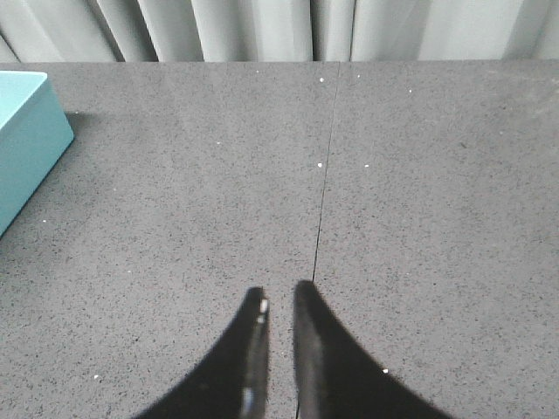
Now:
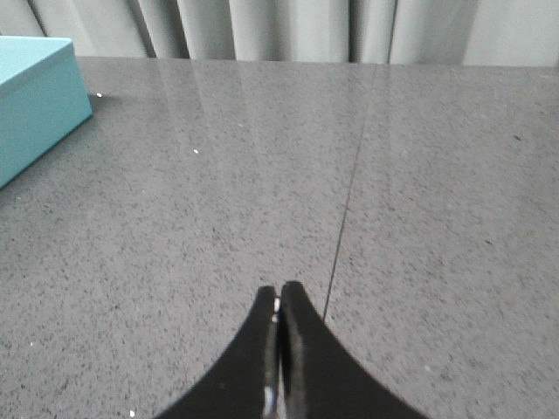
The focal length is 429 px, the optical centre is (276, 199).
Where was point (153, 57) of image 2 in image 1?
[121, 61]
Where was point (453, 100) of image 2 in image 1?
[409, 104]
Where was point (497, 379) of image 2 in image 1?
[439, 377]
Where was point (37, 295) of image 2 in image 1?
[67, 334]
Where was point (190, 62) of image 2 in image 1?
[160, 66]
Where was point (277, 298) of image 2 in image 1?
on the gripper
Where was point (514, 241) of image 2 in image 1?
[456, 252]
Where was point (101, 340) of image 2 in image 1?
[130, 371]
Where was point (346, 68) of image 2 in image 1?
[311, 68]
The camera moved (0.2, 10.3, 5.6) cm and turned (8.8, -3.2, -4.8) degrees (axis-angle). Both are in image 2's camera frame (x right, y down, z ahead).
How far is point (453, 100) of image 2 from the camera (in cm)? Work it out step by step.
In image 1: (409, 104)
Lens distortion: small
Corrected for the turn = (409, 104) rotated by (-8.8, 3.2, 4.8) degrees = (438, 182)
Shift in y = 182 − 100 = 82 px
Pixels from centre = 182 − 199 = -17 px
Depth = (focal length × move down − pixels from centre × move ahead) / shift = (429 × 10.3 − (-17) × 5.6) / 82 = (4418.7 − (-95.2)) / 82 = 4513.9 / 82 = 55.0 cm
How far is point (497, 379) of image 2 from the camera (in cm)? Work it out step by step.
In image 1: (439, 377)
Lens distortion: small
Corrected for the turn = (439, 377) rotated by (-8.8, 3.2, 4.8) degrees = (462, 482)
Shift in y = 482 − 379 = 103 px
Pixels from centre = 482 − 199 = 283 px
Depth = (focal length × move down − pixels from centre × move ahead) / shift = (429 × 10.3 − 283 × 5.6) / 103 = (4418.7 − 1584.8) / 103 = 2833.9 / 103 = 27.5 cm
